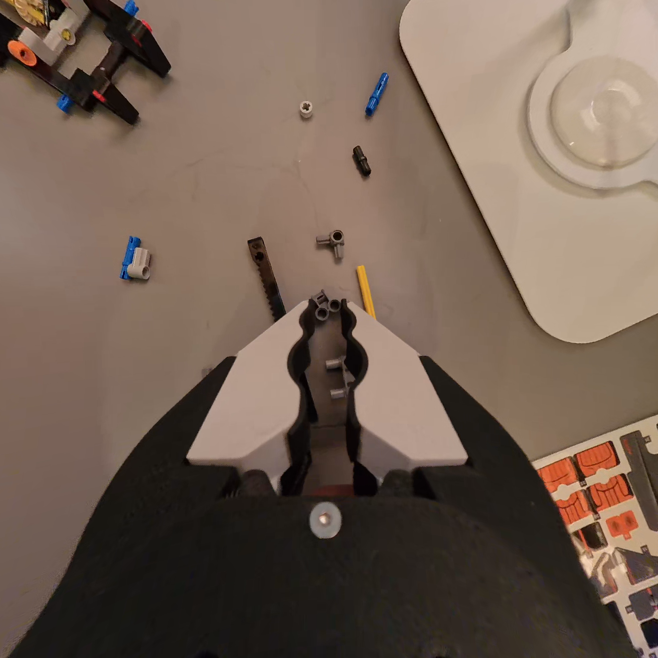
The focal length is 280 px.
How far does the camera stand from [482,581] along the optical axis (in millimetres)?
43

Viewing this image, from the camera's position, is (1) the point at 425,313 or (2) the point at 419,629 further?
(1) the point at 425,313

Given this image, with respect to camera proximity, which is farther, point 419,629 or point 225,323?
point 225,323

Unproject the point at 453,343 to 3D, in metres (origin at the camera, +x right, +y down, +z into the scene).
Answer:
(0.070, 0.008, 0.156)

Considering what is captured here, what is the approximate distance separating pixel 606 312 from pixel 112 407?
0.910 feet

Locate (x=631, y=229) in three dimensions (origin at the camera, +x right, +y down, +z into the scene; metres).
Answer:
(0.172, -0.056, 0.157)

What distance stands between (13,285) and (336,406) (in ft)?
0.62

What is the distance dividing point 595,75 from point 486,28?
6.7 cm

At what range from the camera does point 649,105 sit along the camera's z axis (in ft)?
0.50

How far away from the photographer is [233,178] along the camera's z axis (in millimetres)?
159

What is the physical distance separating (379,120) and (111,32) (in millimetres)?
154

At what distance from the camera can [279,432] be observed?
0.226 feet

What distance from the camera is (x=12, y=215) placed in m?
0.15

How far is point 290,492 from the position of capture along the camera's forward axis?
0.15 m

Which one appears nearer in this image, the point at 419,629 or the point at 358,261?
the point at 419,629

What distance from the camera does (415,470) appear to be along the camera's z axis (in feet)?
0.20

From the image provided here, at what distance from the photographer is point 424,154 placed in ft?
0.53

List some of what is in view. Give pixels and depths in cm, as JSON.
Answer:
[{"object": "small dark grey connector", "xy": [326, 309], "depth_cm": 15.3}, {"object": "black toothed rack", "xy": [265, 274], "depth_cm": 14.9}, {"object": "white tray", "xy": [498, 213], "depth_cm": 15.7}, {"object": "sticker sheet", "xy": [605, 516], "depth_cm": 15.0}, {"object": "yellow axle", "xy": [365, 290], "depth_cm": 15.2}]
